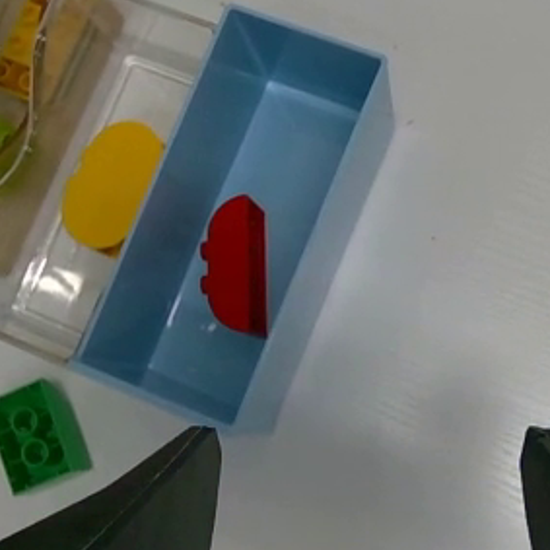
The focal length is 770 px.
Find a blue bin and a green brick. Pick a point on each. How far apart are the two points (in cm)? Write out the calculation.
Blue bin: pixel (284, 125), depth ≈ 38.4 cm
Green brick: pixel (34, 426), depth ≈ 35.9 cm
Offset in the image plane ≈ 18.8 cm
Depth offset = 38.4 − 35.9 = 2.5 cm
Distance = √(offset in the image plane² + depth offset²) = √(18.8² + 2.5²) = 19.0 cm
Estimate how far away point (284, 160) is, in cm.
38.2
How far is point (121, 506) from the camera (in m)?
0.100
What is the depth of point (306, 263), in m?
0.313
